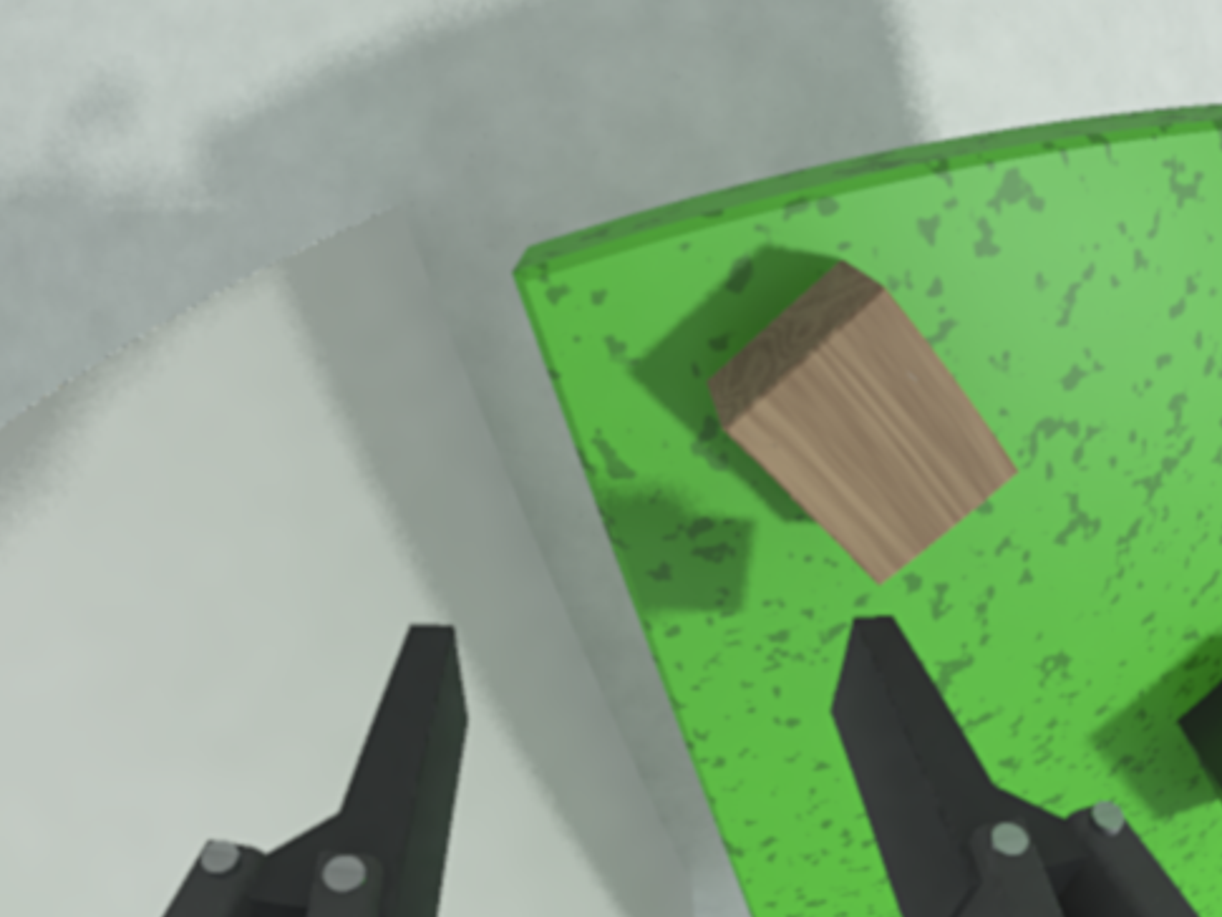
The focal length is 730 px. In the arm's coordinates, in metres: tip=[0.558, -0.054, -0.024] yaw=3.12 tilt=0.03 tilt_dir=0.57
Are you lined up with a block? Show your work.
Block: at (860, 421)
Spot straight below the gripper: (647, 573)
Gap right in the image ≈ 0.029 m
Gap up in the image ≈ 0.041 m
Image right, in the arm's axes = (cos(yaw), sin(yaw)) = (cos(3.12), sin(3.12)) = (-1.000, 0.022)
Image up, in the arm's axes = (-sin(yaw), cos(yaw)) = (-0.022, -1.000)
Move = gap right × image right + gap up × image up = 0.029 × (-1.000, 0.022) + 0.041 × (-0.022, -1.000) = (-0.030, -0.040) m
New position = tip + move = (0.558, -0.054) + (-0.030, -0.040) = (0.528, -0.094) m
Length of the move = √((-0.030)² + (-0.040)²) = 0.050 m
Lined up (within 0.02 m)? 0.050 ≥ 0.02, so no
